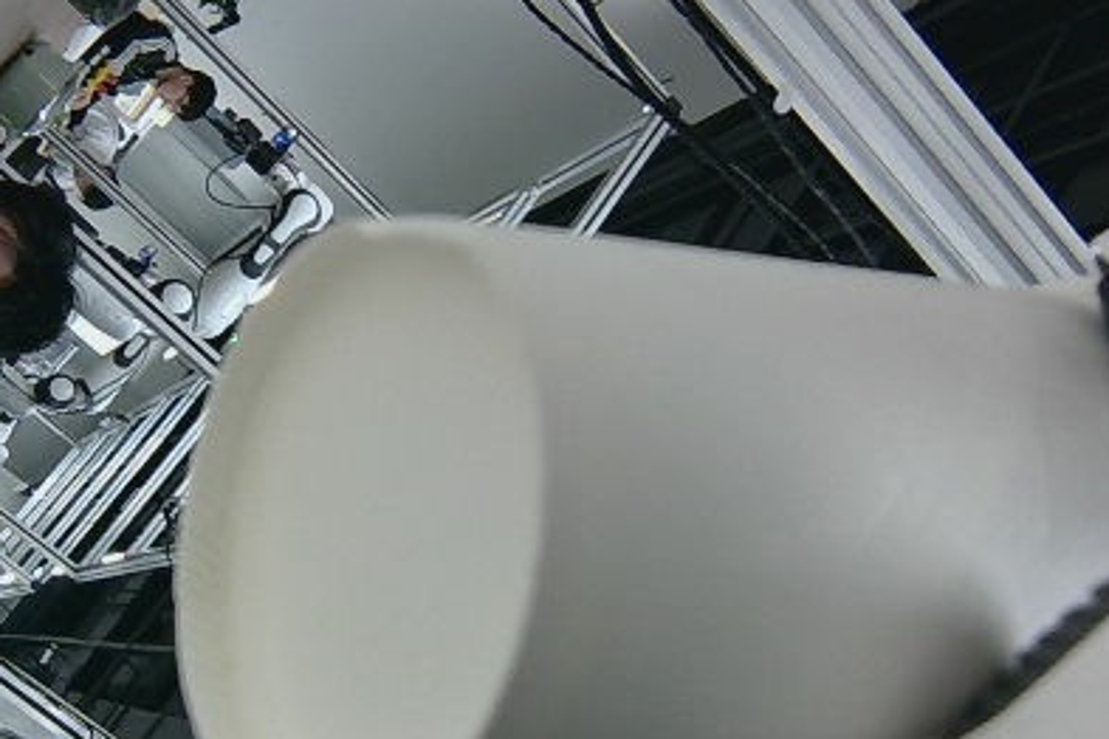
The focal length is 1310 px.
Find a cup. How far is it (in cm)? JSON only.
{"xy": [605, 557], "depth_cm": 9.5}
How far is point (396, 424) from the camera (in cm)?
10.8
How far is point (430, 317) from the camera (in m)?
0.10
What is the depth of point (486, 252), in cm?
10.3
